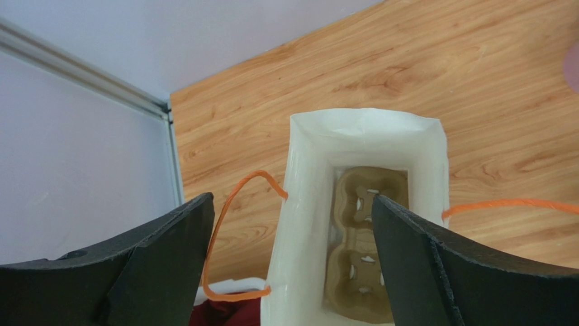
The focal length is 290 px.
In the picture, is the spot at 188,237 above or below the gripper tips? In the picture, the spot at 188,237 is below the gripper tips.
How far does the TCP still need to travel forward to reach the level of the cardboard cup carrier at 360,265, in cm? The cardboard cup carrier at 360,265: 8.0 cm.
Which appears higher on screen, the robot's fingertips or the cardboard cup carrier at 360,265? The robot's fingertips are higher in the picture.
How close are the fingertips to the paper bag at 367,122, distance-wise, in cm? I estimate 11.5 cm.
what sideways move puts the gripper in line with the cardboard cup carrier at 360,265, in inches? My estimate is 3.8 in to the right.
